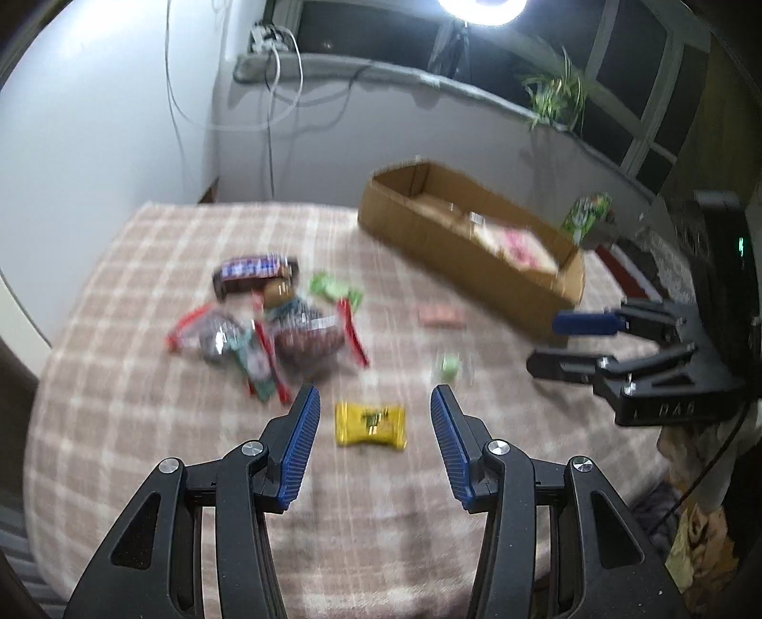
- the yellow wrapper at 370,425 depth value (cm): 17.7
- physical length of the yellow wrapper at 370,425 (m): 0.047
